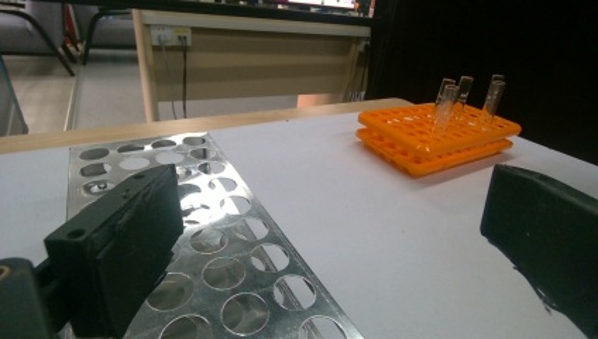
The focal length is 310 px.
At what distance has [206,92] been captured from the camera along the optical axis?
1608 millimetres

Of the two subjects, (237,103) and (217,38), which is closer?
(217,38)

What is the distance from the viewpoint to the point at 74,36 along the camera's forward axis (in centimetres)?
342.9

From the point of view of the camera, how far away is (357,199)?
13.21 inches

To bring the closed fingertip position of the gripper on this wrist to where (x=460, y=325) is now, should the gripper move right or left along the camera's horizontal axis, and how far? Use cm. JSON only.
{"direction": "right", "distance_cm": 10.4}

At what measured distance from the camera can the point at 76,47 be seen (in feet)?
11.315

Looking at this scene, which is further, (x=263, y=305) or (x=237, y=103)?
(x=237, y=103)

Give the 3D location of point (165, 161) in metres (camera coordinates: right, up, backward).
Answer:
(-0.096, 0.006, -0.221)

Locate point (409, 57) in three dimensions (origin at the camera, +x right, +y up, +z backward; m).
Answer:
(0.540, 0.545, -1.482)

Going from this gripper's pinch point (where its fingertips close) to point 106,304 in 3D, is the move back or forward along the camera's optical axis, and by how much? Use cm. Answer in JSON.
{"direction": "back", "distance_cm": 5.3}

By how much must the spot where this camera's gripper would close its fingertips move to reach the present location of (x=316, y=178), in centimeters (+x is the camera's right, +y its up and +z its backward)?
(1.2, -0.9, -25.4)

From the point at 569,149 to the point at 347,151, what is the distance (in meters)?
0.944

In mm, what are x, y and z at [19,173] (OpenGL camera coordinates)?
(-282, -4, -307)

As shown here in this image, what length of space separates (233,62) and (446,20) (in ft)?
3.327

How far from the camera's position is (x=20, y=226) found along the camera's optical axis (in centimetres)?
24.6

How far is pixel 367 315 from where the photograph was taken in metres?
0.212

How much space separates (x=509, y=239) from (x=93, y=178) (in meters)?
0.218

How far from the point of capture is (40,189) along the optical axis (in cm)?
28.7

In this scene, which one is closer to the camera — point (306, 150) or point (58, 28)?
point (306, 150)

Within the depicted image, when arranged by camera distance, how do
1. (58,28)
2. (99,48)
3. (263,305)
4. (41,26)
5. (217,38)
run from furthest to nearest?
(99,48), (58,28), (41,26), (217,38), (263,305)

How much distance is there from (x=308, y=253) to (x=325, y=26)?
1672 mm

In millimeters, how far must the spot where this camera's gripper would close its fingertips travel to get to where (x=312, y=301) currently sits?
60

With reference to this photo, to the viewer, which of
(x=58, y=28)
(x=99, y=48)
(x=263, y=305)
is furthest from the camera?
(x=99, y=48)

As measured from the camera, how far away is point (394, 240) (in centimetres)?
28.4

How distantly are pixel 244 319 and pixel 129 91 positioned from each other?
296.7cm

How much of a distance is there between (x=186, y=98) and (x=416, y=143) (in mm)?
1437

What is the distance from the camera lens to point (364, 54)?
1.915 metres
